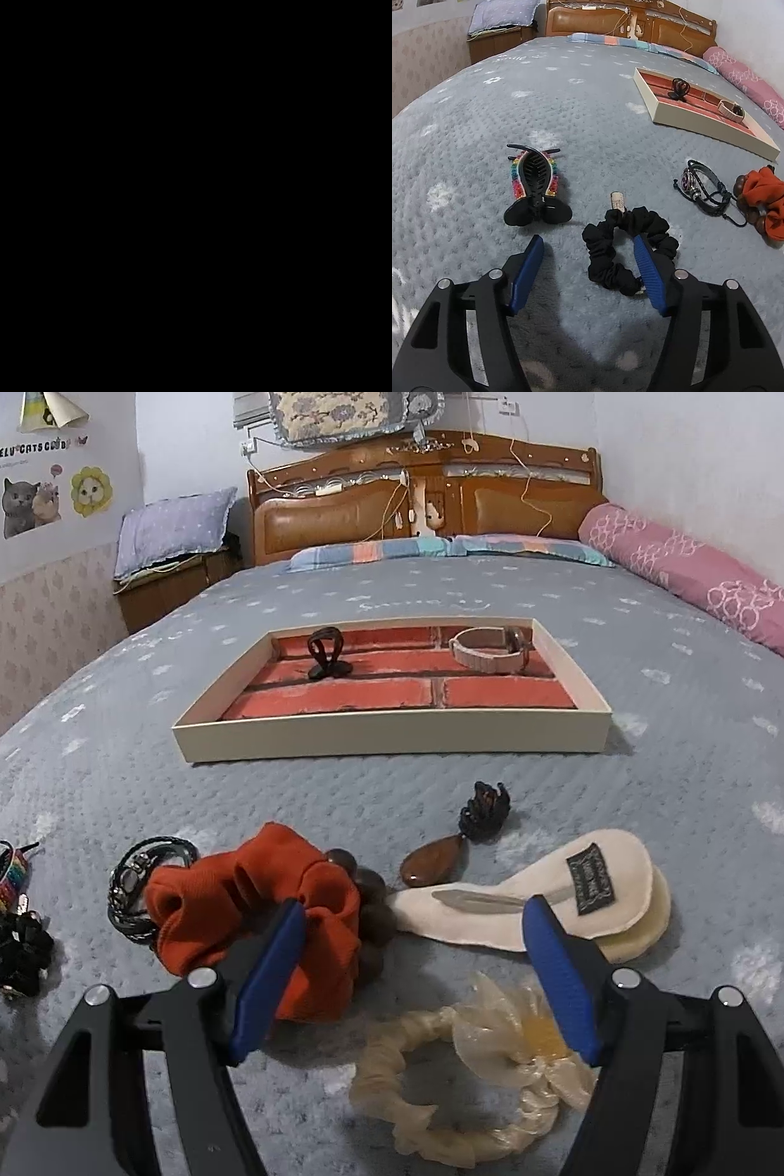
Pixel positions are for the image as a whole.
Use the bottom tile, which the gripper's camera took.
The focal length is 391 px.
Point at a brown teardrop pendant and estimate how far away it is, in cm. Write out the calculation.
Location: (434, 863)
Edges: (399, 877), (465, 852)
Apparent span = √((465 − 399)² + (877 − 852)²) = 71 px
True span ≈ 3.6 cm
Depth = focal length × true span / apparent span = 391 × 3.6 / 71 = 19.8 cm
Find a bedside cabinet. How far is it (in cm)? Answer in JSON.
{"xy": [171, 585], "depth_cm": 139.5}
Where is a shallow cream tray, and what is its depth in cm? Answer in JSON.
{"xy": [393, 742], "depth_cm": 26.4}
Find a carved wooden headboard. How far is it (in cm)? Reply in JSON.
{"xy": [424, 502], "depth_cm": 143.5}
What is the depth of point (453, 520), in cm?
147.6
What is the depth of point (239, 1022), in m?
0.062
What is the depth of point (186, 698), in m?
0.391
